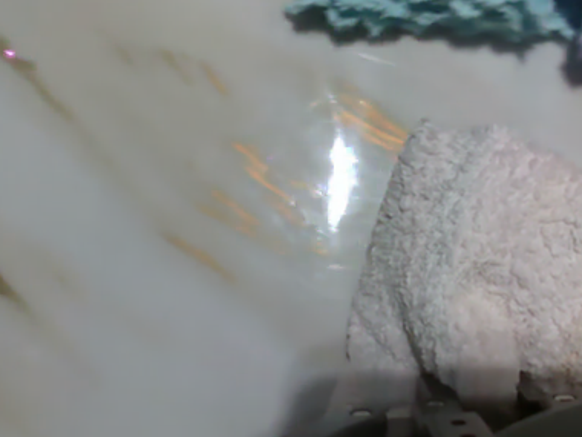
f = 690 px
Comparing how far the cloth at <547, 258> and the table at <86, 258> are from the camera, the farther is the table.
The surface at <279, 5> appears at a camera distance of 25.1 cm.
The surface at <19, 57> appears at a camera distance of 25.5 cm.
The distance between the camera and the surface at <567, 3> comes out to 23.1 cm.
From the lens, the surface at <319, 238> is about 24.3 cm away.
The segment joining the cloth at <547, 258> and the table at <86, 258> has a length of 15.6 cm.
